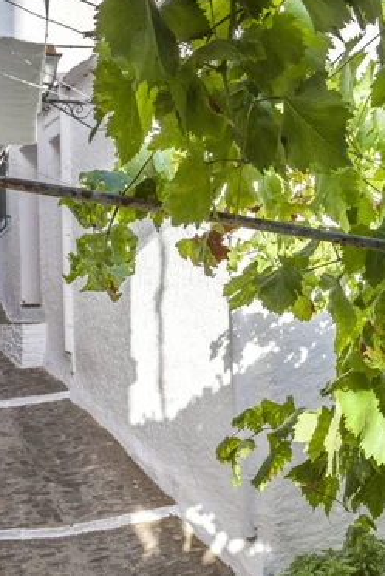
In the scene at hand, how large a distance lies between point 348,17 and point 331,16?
2 centimetres

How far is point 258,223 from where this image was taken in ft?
5.23

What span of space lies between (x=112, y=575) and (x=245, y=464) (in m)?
1.36

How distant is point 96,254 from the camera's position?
2603 millimetres

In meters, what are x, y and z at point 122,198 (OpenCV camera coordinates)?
(-0.12, -0.16, 1.62)

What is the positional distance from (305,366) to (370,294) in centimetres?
444

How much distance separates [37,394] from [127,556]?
4.83m

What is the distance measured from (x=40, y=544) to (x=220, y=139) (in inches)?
259

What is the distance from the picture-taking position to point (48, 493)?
8.41 m

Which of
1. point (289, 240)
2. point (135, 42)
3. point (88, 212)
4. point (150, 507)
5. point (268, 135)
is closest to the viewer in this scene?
point (135, 42)

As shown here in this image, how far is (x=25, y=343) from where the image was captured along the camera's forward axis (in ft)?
44.2

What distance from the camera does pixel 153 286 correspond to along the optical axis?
27.6ft

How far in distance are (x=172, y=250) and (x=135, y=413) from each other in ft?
6.16

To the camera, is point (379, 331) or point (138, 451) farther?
point (138, 451)

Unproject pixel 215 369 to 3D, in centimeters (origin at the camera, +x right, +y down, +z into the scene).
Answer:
(18, 64, 713)

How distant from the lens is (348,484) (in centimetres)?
181

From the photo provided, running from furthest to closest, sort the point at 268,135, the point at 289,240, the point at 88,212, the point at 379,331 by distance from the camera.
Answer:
the point at 289,240, the point at 88,212, the point at 379,331, the point at 268,135

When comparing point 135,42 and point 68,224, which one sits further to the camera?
point 68,224

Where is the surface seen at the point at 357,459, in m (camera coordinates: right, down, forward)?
(0.32, 0.33, 1.78)

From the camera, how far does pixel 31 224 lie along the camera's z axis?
14.4 metres

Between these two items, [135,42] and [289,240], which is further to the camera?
[289,240]

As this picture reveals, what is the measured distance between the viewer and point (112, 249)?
2.61 meters

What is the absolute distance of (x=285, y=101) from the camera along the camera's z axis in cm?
117
